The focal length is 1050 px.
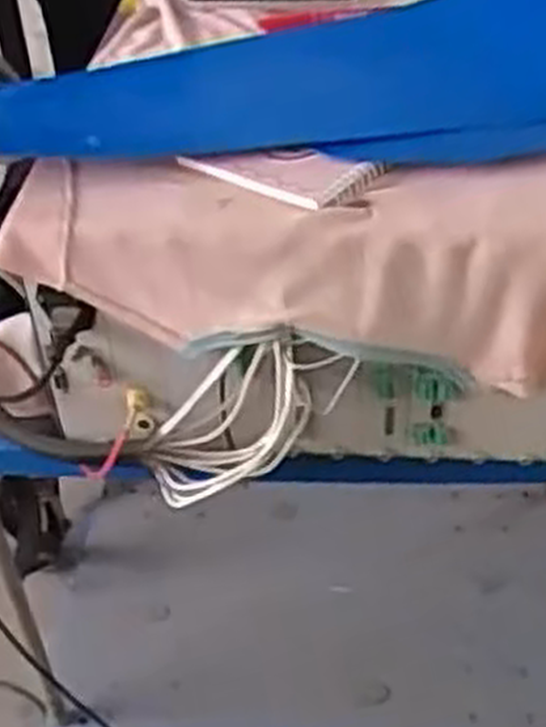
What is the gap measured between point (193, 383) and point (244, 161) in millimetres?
175

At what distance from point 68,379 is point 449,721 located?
2.362 feet

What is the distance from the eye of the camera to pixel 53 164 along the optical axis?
832 millimetres

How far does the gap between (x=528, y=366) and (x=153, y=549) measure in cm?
88.8

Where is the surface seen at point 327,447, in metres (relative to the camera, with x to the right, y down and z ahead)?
(0.048, 0.073, 0.912)

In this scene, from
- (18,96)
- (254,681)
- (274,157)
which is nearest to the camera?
(274,157)

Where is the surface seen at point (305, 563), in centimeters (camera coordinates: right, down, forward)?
(4.7, 29.0, 150.8)

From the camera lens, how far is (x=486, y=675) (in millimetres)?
1343

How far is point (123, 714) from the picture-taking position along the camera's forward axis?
4.337 feet

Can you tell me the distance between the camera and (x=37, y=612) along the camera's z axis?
155.1 centimetres

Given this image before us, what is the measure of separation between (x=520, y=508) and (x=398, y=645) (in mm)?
333

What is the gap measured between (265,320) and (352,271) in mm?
76

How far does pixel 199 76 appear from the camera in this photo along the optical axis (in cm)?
98.3

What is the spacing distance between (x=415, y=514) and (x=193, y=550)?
336 mm

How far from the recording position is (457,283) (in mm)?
785

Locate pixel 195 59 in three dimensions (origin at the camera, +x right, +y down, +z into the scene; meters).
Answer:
(-0.069, -0.272, 0.996)

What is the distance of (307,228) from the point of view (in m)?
0.776

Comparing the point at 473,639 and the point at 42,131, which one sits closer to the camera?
the point at 42,131

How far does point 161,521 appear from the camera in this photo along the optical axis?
5.223 ft

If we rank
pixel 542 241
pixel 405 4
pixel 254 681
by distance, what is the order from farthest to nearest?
pixel 254 681, pixel 405 4, pixel 542 241

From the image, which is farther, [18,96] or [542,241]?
[18,96]

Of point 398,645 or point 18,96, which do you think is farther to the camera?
point 398,645

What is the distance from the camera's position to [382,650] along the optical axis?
1.393 m
